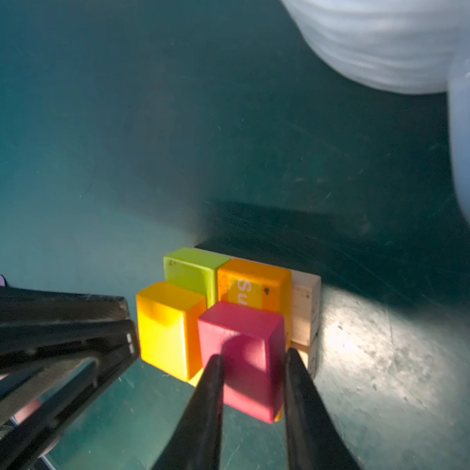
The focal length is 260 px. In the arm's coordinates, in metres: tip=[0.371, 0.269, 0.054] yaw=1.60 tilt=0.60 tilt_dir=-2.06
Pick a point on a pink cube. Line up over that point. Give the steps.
Pink cube: at (242, 333)
Spot straight below the gripper: (243, 366)
Offset right in the picture: about 0.003 m
Offset up in the picture: about 0.016 m
Picture right, in the arm's axes = (cos(yaw), sin(yaw)) = (cos(1.60), sin(1.60)) = (-0.029, 1.000)
Picture up, in the arm's axes = (-sin(yaw), cos(yaw)) = (-1.000, -0.029)
Move = offset right * picture right + offset up * picture up = 0.003 * (-0.029, 1.000) + 0.016 * (-1.000, -0.029) = (-0.016, 0.003) m
Target = tip + move = (0.371, 0.269) + (-0.016, 0.003) = (0.355, 0.272) m
Distance to move = sqrt((-0.016)^2 + 0.003^2) = 0.016 m
Lined up to begin with (within 0.02 m)? 0.016 < 0.02, so yes
